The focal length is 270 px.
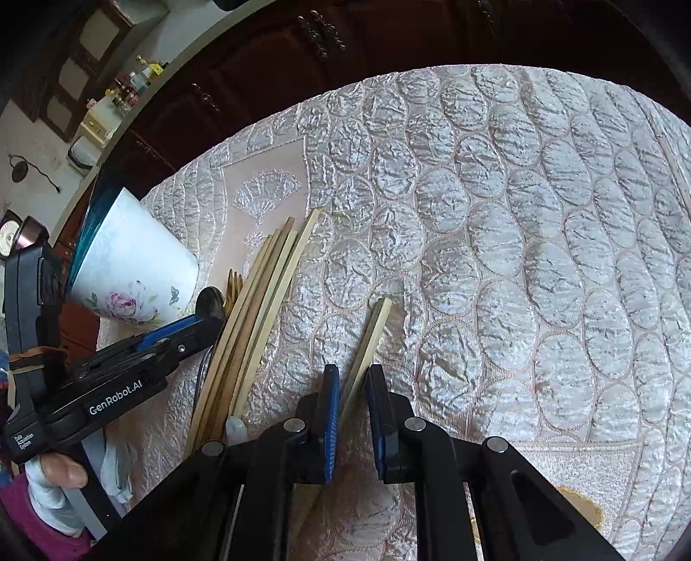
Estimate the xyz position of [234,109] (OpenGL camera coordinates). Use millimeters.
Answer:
(-364, 632, -622)

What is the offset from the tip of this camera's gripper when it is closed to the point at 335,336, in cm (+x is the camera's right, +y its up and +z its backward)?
(-0.7, 2.1, -0.8)

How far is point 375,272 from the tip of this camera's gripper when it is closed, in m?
0.059

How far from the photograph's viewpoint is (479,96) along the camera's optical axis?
0.382ft

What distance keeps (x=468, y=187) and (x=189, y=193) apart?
0.277m

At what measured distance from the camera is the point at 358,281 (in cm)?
14.5

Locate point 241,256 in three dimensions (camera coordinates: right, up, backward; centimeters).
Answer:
(-8.4, 4.0, -19.6)

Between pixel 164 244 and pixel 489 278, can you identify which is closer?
pixel 489 278

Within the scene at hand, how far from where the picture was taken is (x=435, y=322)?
12.0 cm

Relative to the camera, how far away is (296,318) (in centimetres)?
15.1

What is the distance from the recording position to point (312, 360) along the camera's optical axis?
0.137 m

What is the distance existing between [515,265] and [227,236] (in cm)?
22.1

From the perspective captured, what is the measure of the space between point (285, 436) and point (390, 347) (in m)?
0.067

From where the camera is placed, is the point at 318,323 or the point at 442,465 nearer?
the point at 442,465

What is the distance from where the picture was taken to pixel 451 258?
0.128m

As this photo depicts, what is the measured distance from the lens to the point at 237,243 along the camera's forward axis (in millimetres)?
205

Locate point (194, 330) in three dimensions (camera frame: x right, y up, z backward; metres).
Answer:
(-0.099, -0.015, -0.153)

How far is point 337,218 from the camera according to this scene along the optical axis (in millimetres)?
166

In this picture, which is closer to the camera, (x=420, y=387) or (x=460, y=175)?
(x=420, y=387)

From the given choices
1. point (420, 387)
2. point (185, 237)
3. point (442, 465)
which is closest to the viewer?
point (442, 465)

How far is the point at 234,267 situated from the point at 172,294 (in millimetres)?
67

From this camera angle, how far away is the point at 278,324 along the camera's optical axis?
0.512ft

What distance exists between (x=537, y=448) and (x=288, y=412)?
0.397ft

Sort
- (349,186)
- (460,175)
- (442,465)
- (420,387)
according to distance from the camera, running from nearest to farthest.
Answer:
(442,465)
(420,387)
(460,175)
(349,186)

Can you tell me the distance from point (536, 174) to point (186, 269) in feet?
0.921

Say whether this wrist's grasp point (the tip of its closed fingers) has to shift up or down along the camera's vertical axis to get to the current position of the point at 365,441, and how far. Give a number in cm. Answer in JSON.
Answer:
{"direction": "down", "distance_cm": 2.4}

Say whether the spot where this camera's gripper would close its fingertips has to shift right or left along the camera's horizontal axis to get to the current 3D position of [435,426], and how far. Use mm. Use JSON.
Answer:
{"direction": "right", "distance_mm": 27}
